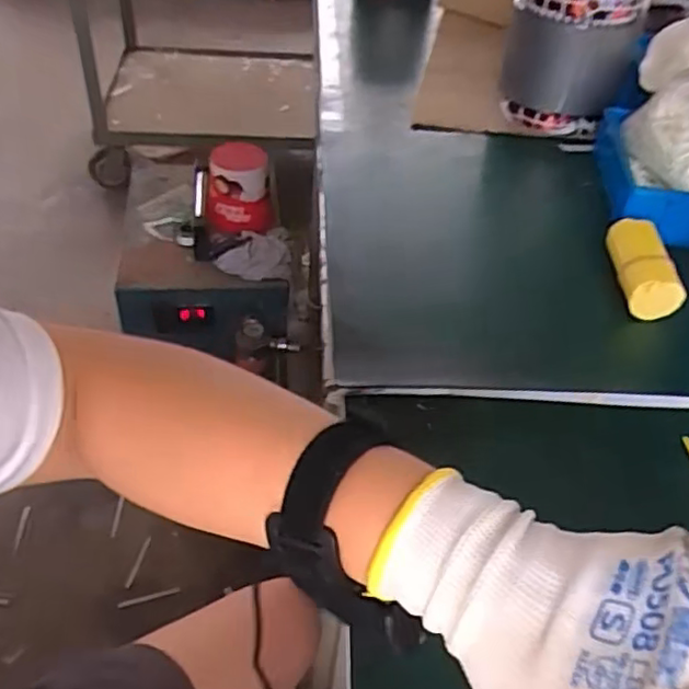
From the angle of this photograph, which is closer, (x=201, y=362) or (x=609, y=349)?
(x=201, y=362)

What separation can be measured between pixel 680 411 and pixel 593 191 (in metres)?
0.32

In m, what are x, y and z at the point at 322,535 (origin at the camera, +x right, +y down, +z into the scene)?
(-0.009, 0.074, 0.260)

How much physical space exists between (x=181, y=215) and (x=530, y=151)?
0.76m

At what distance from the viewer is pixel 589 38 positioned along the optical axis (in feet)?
2.85

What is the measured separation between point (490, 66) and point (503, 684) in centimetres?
102.2

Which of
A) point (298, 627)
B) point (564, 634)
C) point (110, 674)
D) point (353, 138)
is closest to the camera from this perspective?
point (564, 634)

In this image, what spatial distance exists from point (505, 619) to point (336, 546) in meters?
0.07

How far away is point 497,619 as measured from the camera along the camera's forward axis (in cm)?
21.7

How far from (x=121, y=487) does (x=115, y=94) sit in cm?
234.8

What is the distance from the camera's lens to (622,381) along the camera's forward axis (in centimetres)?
57.6

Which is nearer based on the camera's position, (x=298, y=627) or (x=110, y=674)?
(x=110, y=674)

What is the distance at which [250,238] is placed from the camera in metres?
1.35

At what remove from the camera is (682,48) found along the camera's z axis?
0.84 metres

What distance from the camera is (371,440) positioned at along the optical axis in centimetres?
27.3

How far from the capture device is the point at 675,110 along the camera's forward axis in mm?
766

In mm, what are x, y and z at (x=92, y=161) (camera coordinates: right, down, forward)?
(-809, -575, 2262)

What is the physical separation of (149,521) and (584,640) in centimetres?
116.9

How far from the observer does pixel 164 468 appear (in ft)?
1.01

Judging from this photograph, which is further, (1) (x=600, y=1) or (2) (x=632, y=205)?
(1) (x=600, y=1)

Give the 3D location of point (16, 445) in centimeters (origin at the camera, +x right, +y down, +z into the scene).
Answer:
(-13.9, 4.3, 28.6)

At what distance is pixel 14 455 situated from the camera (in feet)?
0.94

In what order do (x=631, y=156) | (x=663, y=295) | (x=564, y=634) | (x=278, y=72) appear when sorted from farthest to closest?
(x=278, y=72) → (x=631, y=156) → (x=663, y=295) → (x=564, y=634)
